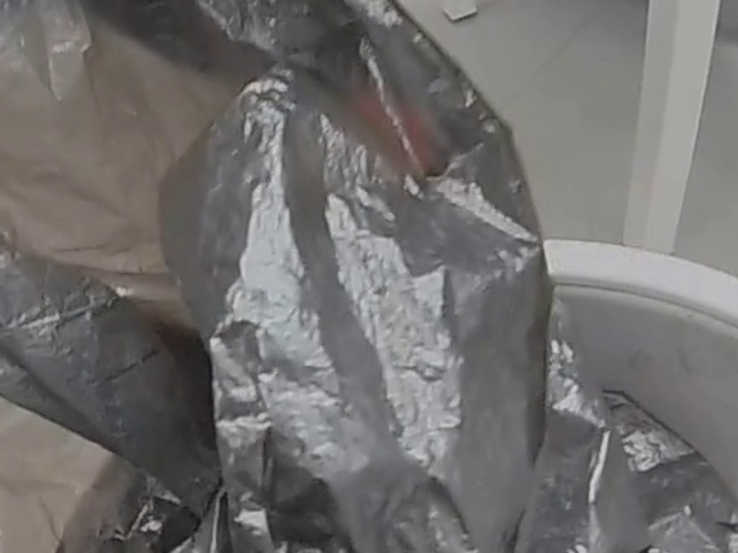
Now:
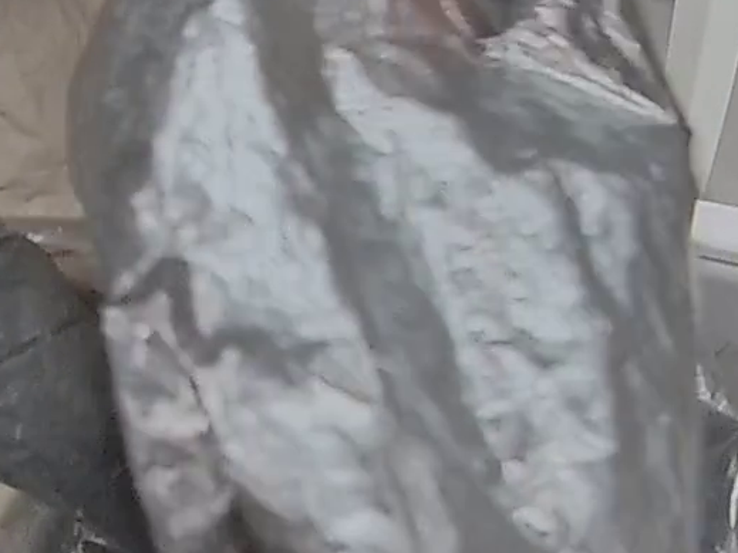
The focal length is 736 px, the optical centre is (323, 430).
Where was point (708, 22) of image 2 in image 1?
[674, 57]
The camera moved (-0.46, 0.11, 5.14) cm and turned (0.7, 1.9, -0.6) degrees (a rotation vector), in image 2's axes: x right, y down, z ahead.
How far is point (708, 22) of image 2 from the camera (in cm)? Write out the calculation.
Same point in image 1: (674, 57)
Lens distortion: too large to triangulate
Estimated depth: about 27.7 cm
